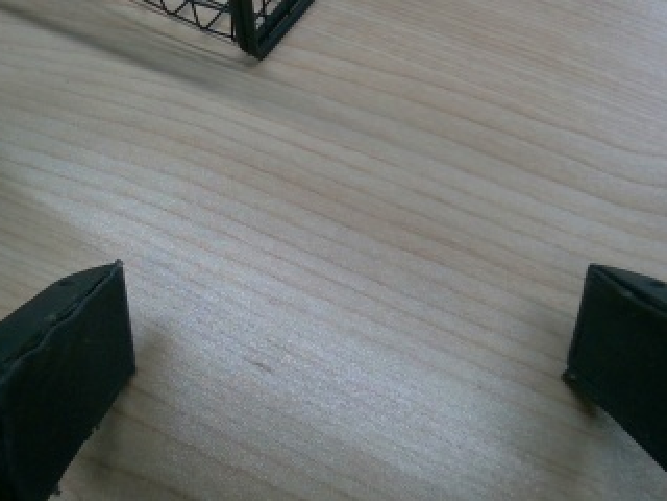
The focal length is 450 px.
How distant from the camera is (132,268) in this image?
0.344 ft

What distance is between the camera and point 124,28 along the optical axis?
141 mm

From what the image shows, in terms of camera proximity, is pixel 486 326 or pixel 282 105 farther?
pixel 282 105

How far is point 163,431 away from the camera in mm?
90

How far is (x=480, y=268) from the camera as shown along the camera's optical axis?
108mm

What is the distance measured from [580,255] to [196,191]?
0.312 feet

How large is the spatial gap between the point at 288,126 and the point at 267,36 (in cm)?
3.5

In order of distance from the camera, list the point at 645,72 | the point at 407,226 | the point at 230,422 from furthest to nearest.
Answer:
the point at 645,72 > the point at 407,226 > the point at 230,422

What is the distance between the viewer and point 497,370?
0.098 metres

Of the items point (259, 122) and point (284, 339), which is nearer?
point (284, 339)

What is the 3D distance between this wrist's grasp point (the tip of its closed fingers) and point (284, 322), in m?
0.021

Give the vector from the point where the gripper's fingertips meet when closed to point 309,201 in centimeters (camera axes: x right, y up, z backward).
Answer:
(-0.9, 1.9, -0.2)

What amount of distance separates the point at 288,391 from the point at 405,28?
117 millimetres

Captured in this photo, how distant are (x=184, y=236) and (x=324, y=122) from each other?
0.050m

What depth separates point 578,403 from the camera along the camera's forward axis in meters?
0.096

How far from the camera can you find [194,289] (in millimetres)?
103

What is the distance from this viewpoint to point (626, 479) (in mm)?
90

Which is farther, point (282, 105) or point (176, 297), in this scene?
point (282, 105)

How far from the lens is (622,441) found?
9.3 cm

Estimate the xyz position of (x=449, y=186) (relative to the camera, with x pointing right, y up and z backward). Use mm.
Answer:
(29, 16, -118)

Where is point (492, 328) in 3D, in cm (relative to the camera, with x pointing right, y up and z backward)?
(3.5, -1.7, -10.2)

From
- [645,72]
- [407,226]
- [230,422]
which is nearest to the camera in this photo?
[230,422]

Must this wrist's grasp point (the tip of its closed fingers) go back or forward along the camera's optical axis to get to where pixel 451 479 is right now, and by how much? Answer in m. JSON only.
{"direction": "back", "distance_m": 0.024}

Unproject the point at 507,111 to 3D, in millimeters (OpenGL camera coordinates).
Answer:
(49, 39, -130)

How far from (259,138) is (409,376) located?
7.2 centimetres

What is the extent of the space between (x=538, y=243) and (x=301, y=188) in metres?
0.060

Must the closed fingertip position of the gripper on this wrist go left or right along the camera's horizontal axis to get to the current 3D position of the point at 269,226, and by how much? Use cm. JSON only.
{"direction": "left", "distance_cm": 1.9}
